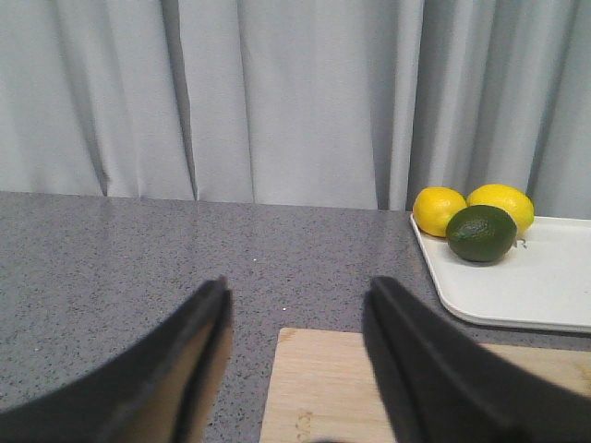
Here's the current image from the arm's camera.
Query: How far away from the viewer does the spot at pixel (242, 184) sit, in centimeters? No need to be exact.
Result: Approximately 69 centimeters.
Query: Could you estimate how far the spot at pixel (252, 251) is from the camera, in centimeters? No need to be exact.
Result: Approximately 55 centimeters.
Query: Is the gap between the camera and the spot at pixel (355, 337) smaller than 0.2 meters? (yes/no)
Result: No.
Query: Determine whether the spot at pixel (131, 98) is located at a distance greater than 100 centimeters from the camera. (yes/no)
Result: No.
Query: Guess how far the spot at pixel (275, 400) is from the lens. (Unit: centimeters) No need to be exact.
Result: Approximately 31 centimeters.
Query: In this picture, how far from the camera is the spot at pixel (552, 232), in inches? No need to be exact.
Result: Approximately 25 inches.
